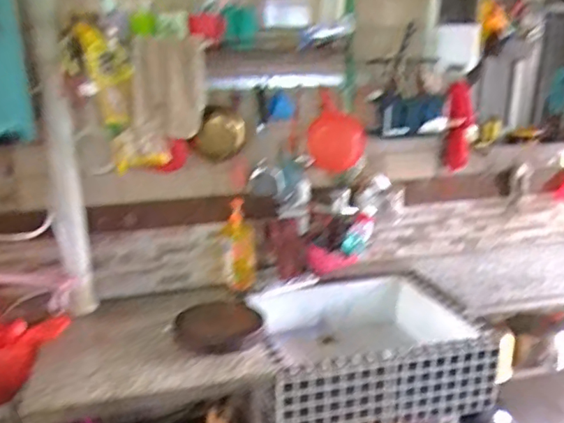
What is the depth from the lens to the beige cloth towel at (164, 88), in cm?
140.7
